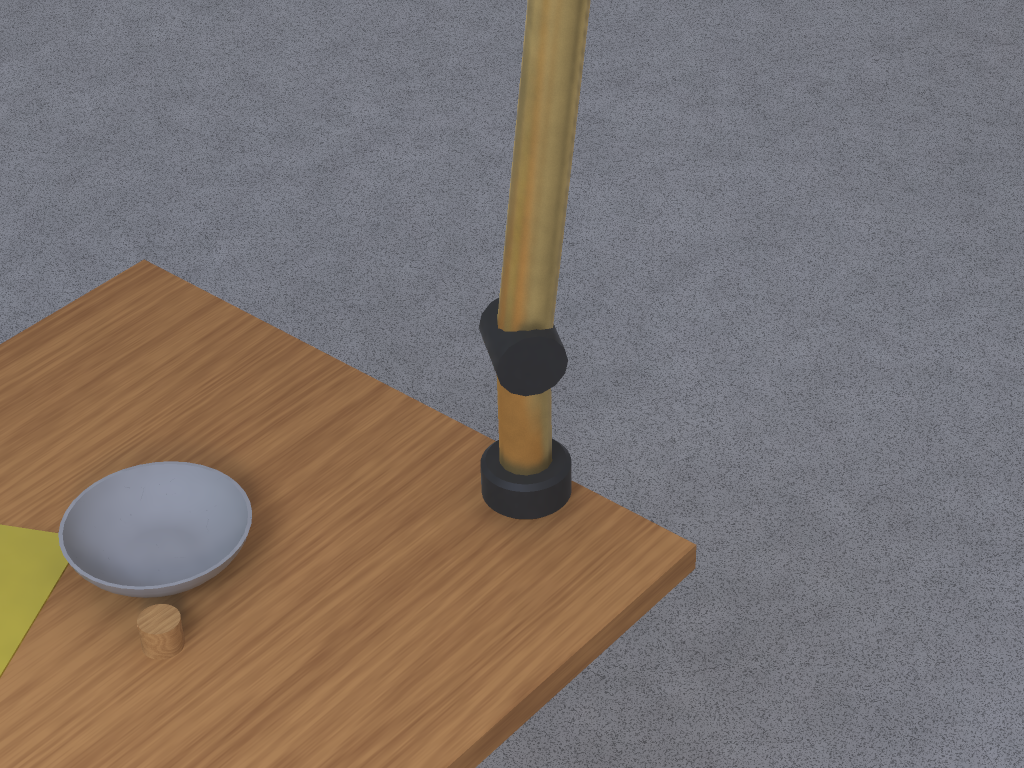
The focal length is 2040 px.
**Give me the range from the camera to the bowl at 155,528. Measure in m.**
1.53 metres.

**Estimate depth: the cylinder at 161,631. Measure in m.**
1.41 metres.

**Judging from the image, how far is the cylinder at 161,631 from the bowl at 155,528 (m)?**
0.14 metres.

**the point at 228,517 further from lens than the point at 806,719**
No.

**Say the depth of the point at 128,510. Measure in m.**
1.54 metres.

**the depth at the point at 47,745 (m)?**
1.37 metres.

